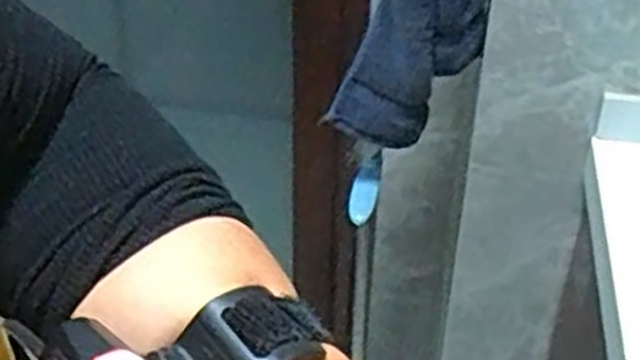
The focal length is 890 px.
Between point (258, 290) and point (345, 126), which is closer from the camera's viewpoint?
point (258, 290)

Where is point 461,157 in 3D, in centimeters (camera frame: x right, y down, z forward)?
(20.4, -3.4, 130.5)

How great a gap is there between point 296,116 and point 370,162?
233mm

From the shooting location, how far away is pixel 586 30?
32.72 inches

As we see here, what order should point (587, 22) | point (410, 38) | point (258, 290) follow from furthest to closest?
point (410, 38) > point (587, 22) > point (258, 290)

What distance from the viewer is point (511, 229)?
991 mm

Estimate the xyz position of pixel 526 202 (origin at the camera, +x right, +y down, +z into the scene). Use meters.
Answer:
(0.218, 0.023, 0.964)

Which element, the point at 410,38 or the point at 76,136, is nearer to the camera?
the point at 76,136

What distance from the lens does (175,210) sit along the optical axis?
1.104 feet

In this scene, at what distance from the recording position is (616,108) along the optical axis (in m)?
0.878

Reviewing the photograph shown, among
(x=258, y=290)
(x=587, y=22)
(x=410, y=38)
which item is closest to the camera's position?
(x=258, y=290)

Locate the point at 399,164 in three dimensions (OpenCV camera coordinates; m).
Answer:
(0.120, -0.024, 1.373)

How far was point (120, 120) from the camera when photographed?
0.364 metres

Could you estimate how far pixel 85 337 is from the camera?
0.294m

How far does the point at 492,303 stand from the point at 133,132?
2.560 feet

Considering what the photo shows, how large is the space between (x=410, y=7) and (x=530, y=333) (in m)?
0.431

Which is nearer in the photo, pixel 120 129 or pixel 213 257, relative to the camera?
pixel 213 257

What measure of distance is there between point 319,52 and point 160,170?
34.72 inches

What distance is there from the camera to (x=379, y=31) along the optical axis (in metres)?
0.917

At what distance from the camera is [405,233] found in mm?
1460

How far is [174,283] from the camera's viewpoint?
1.039ft

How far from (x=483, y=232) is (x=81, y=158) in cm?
71.6

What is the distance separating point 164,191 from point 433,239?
1.136 m
